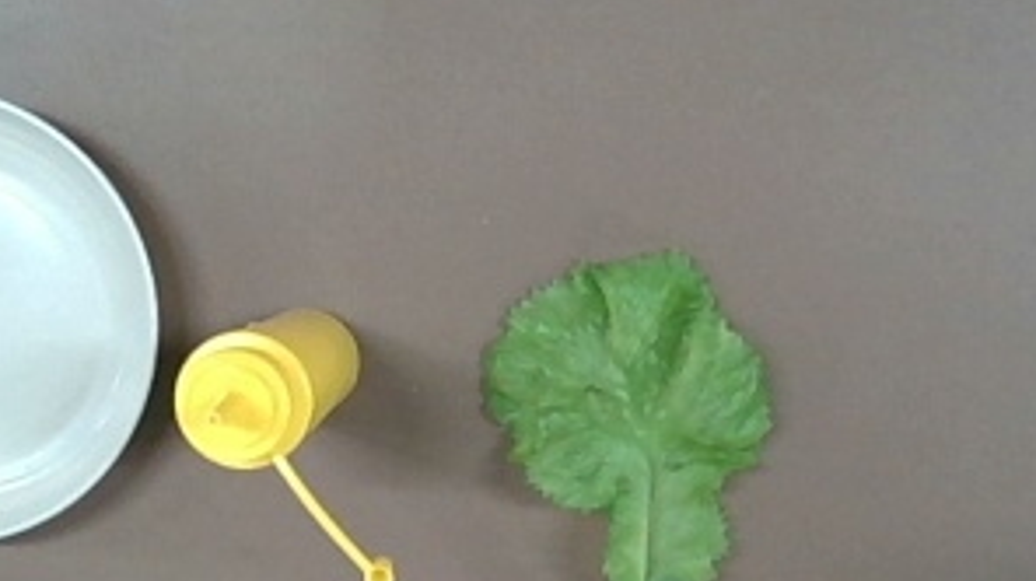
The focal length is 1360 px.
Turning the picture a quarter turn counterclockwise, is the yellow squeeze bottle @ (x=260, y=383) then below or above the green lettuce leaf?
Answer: below
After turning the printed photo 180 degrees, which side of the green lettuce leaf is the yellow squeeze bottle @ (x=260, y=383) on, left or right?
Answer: right
